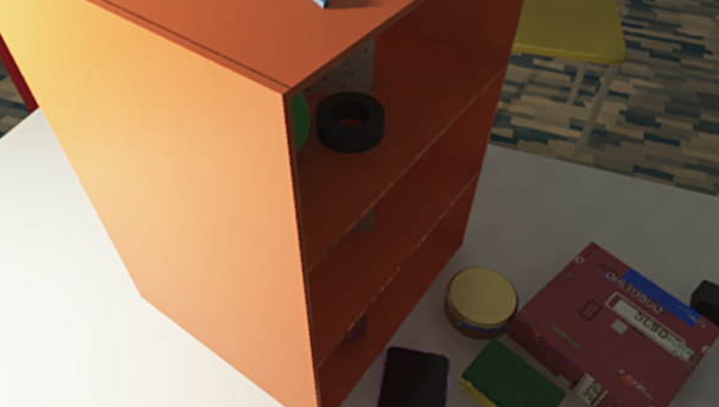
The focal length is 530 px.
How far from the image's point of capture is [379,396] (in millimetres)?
565

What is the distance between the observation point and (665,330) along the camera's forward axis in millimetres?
582

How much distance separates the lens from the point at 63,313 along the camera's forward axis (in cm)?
63.9

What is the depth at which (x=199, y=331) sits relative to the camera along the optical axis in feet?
1.919

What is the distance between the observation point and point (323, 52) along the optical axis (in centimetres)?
26.1

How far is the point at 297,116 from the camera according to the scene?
0.371 meters

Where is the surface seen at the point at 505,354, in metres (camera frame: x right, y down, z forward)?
(0.158, 0.163, 0.574)

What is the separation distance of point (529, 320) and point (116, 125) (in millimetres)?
456

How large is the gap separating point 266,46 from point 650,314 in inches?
21.27

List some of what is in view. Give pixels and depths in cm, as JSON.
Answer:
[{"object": "block", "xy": [713, 302], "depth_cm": 61.8}, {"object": "box", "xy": [614, 338], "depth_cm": 57.5}, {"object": "sponge", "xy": [511, 390], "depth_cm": 54.7}]

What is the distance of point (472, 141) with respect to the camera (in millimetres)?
589

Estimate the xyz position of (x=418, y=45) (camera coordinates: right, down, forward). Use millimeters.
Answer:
(58, -156, 525)

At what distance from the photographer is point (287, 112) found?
0.246 metres
